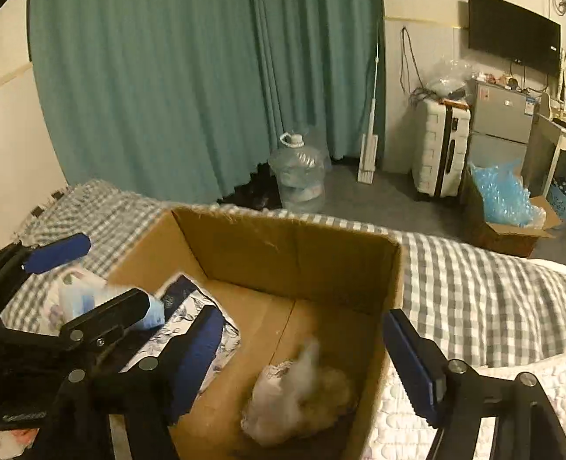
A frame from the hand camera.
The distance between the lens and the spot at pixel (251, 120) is 1.788 m.
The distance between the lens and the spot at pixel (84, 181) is 0.781 m.
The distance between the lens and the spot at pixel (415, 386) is 0.070 m.
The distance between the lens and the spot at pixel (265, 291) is 0.282 m.
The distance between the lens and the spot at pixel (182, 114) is 1.202 m.
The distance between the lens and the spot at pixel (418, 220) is 1.386 m.
